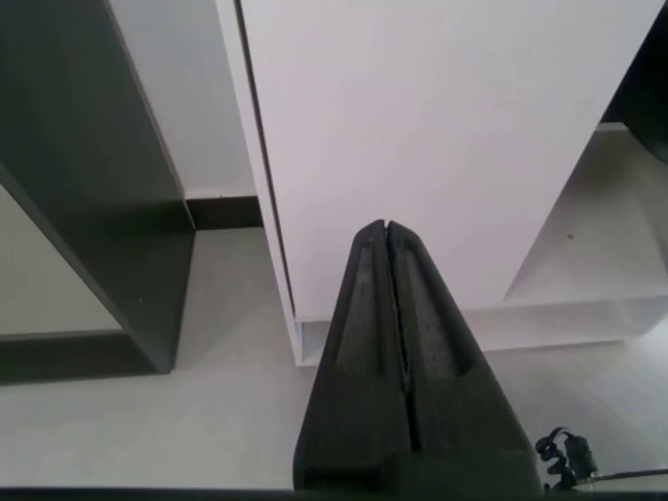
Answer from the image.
Estimate how far the spot at pixel (578, 59) lies from the closed door at (447, 125) in the physical scene. Report lengths in centimetres. Leave out the unit.
6.2
Compute the depth of the closed door at (447, 125) in camera coordinates. Report lengths in centimetres. Leave out the unit.
22.0
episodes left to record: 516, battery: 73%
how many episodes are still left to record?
There are 516 episodes left to record.
What distance is the spot at pixel (607, 21) from the camera at? Report lengths in centimetres. Leave out the unit.
18.3
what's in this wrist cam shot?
A black two-fingered gripper is in front of white and dark grey furniture standing on a light grey floor.
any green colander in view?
No, none in view.
